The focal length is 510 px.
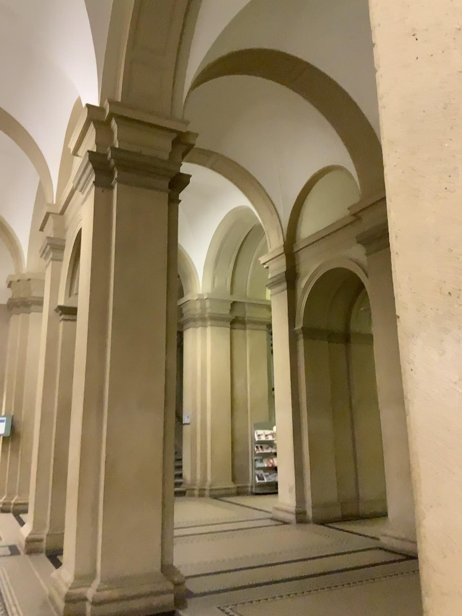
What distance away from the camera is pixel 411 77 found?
1410mm

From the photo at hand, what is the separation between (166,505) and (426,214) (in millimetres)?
4262

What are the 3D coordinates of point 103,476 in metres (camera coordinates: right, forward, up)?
(-1.12, 4.53, -1.55)

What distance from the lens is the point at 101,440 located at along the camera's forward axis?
4.62 metres

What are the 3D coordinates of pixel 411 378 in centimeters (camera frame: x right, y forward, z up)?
(47, 132, -20)

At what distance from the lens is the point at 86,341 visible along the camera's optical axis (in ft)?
16.0

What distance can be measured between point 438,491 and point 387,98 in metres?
1.07

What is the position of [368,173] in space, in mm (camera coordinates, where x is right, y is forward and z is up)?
(520, 1929, 482)

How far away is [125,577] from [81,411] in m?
1.47

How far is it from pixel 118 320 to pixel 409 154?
12.7ft

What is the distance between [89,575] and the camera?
14.3 feet

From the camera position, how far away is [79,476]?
4.57m

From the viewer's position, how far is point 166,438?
491 cm

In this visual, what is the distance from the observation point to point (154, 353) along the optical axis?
485cm

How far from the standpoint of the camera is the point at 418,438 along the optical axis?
4.17 ft

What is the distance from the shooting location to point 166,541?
4762 millimetres
